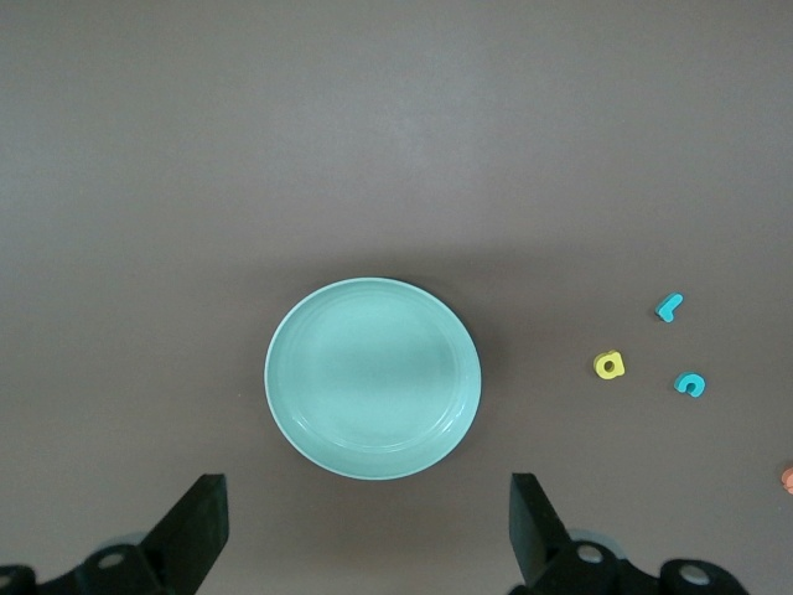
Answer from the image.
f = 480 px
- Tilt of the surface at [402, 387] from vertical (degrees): 88
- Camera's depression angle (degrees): 77
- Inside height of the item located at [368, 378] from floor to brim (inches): 1
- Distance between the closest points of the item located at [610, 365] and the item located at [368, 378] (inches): 4
